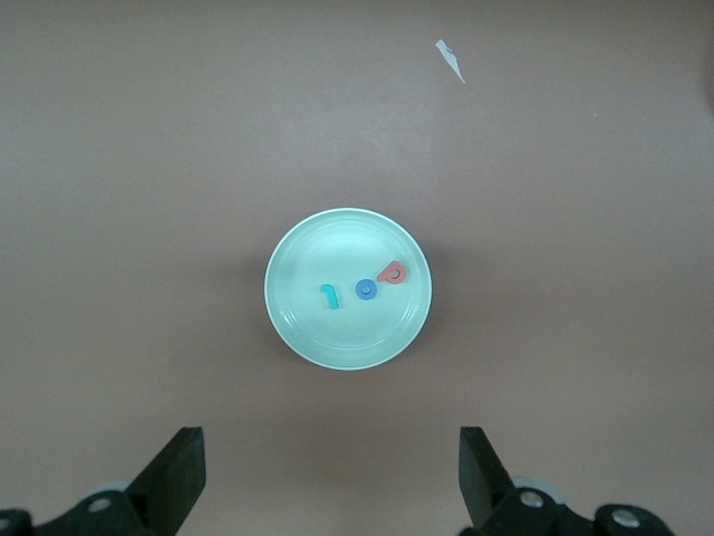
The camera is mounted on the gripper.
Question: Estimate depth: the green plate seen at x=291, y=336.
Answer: Looks like 52.8 centimetres.

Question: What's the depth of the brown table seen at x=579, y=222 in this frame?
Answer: Estimated at 52.8 centimetres.

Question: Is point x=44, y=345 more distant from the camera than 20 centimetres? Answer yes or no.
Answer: yes

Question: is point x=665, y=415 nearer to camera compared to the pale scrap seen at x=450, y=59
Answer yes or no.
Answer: no

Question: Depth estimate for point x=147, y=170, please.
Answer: 50.6 centimetres, roughly.

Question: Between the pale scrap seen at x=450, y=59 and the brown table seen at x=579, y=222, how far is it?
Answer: Estimated: 24.9 centimetres.

